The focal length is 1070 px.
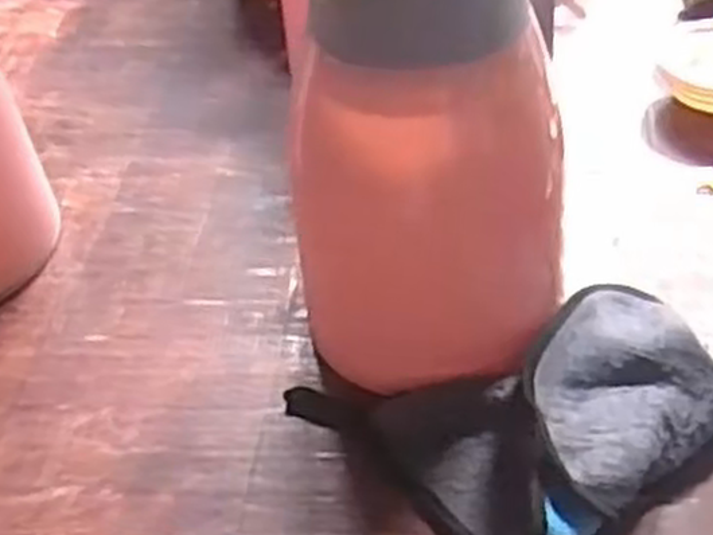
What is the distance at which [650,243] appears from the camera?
605 mm

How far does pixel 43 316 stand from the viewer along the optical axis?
2.009ft

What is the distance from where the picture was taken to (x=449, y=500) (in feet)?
1.619

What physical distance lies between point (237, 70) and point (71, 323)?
25.9 cm

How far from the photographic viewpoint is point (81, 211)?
0.682 meters

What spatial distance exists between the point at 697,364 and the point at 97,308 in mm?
327

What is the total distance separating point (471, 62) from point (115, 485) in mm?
261

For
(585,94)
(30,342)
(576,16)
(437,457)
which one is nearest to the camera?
(437,457)

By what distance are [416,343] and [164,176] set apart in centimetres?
25.5

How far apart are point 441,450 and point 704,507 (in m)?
0.122

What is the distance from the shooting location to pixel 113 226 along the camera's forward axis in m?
0.668

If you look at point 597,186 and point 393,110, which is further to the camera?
point 597,186

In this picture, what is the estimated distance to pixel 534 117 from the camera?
48.0 cm

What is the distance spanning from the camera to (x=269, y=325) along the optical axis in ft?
1.926

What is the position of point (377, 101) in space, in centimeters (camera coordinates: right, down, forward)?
(0.9, -7.2, 46.1)

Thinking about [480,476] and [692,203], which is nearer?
[480,476]

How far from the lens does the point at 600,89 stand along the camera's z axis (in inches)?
28.54

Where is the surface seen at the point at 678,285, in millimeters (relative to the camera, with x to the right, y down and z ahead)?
(177, 10, 581)

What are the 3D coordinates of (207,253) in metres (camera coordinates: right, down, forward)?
(-0.088, -0.009, 0.640)

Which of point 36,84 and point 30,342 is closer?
point 30,342

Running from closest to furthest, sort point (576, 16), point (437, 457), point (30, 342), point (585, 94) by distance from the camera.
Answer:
point (437, 457) → point (30, 342) → point (585, 94) → point (576, 16)

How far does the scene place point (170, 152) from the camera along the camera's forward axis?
720 millimetres

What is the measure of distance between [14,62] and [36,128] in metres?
0.109
